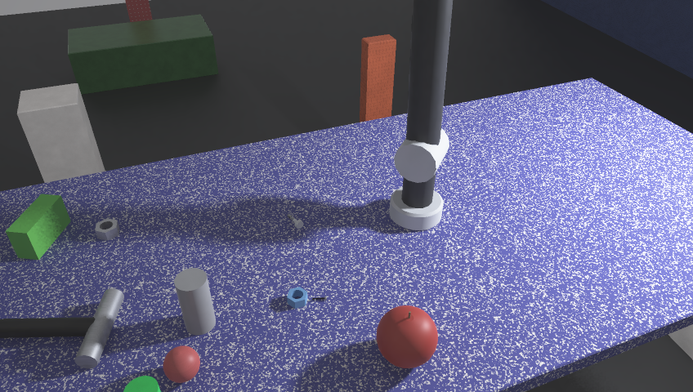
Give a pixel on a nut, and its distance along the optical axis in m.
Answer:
[297,301], 0.741 m

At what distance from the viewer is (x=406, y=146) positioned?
2.636 feet

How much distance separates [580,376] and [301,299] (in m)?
1.324

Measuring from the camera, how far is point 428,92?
2.474 feet

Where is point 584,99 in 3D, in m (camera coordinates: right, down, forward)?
(0.565, -0.230, 1.274)

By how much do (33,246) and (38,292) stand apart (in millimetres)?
79

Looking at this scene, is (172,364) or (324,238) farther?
(324,238)

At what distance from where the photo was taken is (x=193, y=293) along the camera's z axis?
66.4 cm

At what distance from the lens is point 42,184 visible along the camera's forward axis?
97.6 cm

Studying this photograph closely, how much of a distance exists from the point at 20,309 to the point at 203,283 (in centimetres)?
28.6

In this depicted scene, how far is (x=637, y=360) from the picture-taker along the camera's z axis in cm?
175.5

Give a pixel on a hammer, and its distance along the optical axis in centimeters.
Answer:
(73, 327), 69.1 centimeters

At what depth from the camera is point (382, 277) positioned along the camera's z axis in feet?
2.621

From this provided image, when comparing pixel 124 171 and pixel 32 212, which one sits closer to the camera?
pixel 32 212

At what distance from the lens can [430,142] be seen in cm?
80.3

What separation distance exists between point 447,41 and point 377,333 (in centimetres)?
39.4

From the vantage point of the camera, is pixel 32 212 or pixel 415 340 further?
pixel 32 212

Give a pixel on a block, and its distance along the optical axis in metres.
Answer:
[38, 226], 0.814 metres

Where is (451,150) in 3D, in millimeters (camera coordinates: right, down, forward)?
(212, -92, 1084)

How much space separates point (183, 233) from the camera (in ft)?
2.862
